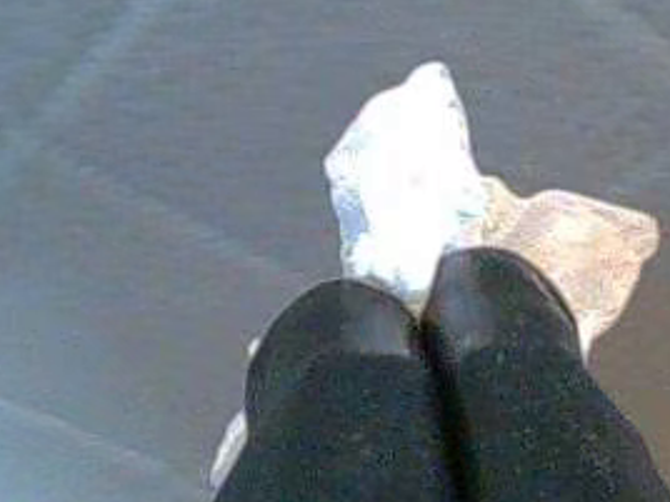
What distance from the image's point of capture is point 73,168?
22.9 cm

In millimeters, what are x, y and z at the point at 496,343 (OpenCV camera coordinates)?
(12, 7, 76)

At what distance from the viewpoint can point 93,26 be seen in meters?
0.20

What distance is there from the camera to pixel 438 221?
0.10 meters

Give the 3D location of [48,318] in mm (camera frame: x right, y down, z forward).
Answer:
(-76, 18, 275)

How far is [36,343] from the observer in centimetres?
28.6

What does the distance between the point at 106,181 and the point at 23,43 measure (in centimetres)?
3.9

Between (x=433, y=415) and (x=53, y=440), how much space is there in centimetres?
28.4

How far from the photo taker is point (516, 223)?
130mm

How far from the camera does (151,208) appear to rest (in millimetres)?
237

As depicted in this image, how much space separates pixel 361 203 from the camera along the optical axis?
0.326 ft

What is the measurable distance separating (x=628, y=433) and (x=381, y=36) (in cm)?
13.7

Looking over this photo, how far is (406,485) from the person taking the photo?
6.1 centimetres

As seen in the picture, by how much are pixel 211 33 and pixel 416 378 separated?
138 millimetres

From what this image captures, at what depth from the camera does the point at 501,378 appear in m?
0.07

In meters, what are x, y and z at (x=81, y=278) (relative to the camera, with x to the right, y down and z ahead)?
(-0.064, 0.007, 0.260)

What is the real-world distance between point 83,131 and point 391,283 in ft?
0.46
